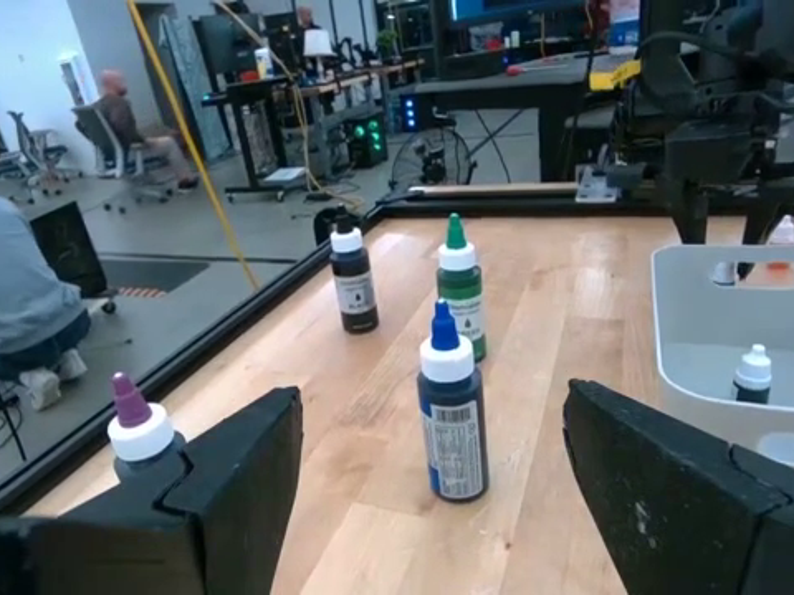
I'm wondering whether the blue bottle located at (450,377) is less wide than 2.7 in. Format: JSON
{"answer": true}
distance from camera to the purple-tipped bottle located at (146,440)? Give it in inches. A rough figure will do. Format: JSON
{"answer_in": 10}
